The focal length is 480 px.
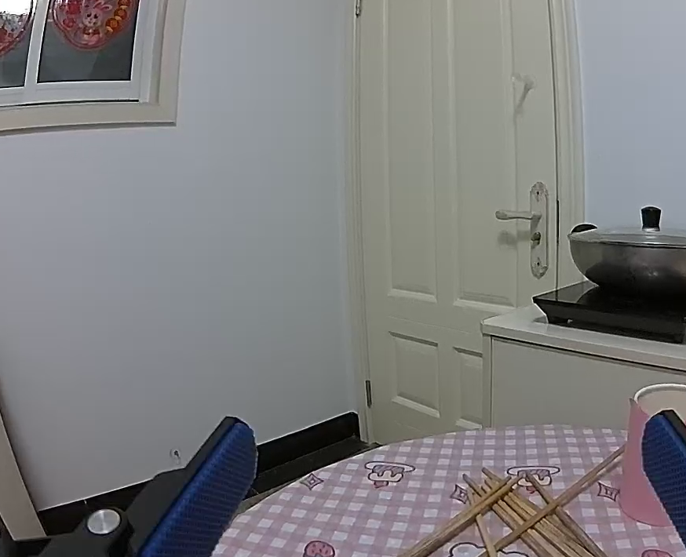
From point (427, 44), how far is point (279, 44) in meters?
0.565

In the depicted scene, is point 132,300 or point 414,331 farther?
point 414,331

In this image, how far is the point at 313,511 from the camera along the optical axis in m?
0.422

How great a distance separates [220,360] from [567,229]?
1210 mm

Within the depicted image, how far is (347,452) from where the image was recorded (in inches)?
74.71

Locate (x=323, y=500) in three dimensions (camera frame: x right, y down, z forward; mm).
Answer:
(-27, 214, 439)

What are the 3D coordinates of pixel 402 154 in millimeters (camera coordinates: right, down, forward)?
(194, -426, 1619)

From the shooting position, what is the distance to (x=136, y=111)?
1425 millimetres

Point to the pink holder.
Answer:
(635,488)

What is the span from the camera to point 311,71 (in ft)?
5.768

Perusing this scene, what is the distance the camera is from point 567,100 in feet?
3.582

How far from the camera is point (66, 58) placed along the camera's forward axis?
1.314 meters

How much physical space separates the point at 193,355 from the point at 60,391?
0.491 meters

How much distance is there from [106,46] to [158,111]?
0.329 metres

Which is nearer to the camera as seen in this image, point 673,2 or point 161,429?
point 673,2

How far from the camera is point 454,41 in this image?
1.374 m

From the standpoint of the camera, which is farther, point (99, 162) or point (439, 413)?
point (439, 413)

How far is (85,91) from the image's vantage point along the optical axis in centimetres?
137.3
